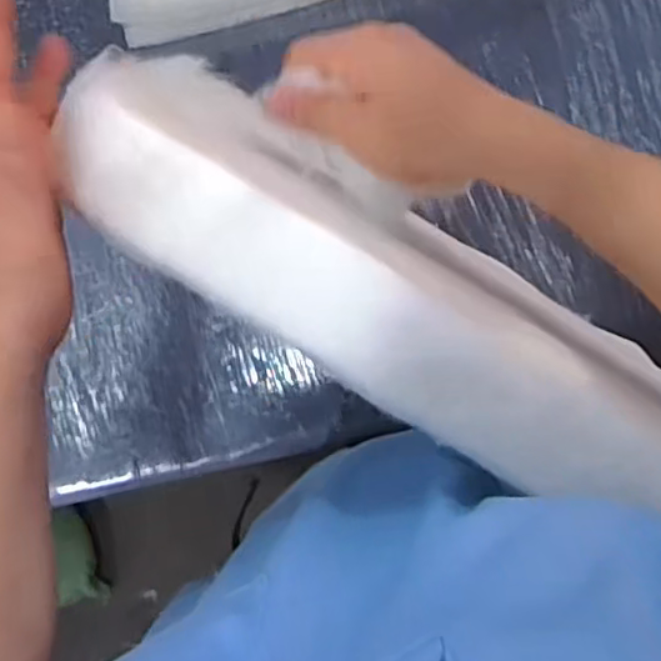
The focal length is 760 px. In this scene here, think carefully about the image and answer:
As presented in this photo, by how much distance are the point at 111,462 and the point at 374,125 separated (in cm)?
58.0

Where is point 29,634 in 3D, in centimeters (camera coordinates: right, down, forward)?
(-15.2, 15.3, 39.8)

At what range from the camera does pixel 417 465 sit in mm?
444

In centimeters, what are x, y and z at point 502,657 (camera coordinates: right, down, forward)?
(5.9, 11.2, 26.4)

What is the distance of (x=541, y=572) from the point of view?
0.964 feet

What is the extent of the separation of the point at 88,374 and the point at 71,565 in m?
0.73

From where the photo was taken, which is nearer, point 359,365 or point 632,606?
point 632,606

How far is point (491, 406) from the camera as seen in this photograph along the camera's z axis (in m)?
0.35

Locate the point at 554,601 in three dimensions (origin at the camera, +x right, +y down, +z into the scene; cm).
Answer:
(8.2, 9.9, 28.0)

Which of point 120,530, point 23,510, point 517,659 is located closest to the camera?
point 517,659

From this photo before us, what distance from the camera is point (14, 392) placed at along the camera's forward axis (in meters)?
0.37

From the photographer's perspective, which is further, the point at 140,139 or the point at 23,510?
the point at 23,510

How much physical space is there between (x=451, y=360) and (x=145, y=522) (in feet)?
4.25

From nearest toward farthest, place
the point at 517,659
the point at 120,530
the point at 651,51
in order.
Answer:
the point at 517,659, the point at 651,51, the point at 120,530

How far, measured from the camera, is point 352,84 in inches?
15.55

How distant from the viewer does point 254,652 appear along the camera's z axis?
29.6cm

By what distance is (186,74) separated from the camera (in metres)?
0.45

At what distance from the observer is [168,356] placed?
2.707 ft

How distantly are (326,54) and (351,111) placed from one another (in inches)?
1.63

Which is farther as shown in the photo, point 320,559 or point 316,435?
point 316,435

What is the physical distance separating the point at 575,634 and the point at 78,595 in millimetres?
1344

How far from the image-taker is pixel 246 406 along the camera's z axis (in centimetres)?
82.4

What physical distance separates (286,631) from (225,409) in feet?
1.75
